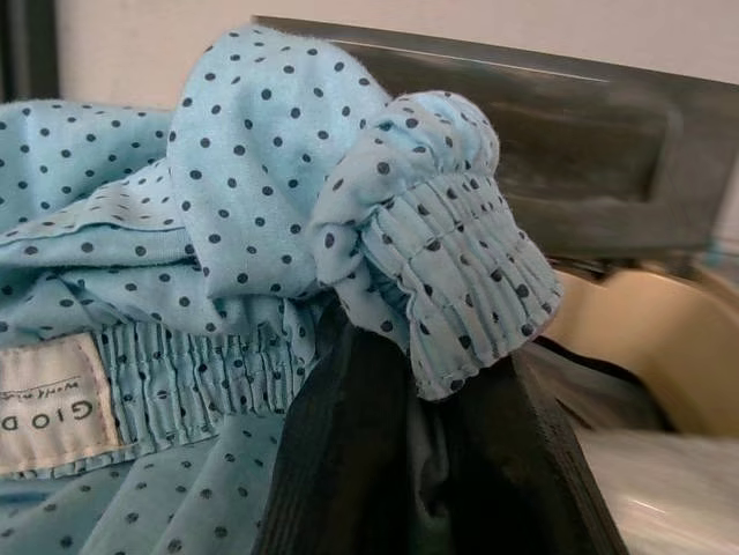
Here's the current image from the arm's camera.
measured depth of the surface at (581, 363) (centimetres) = 41.1
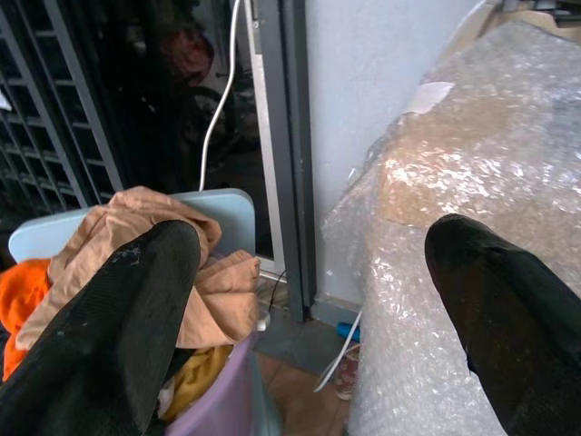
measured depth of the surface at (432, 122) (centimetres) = 21.5
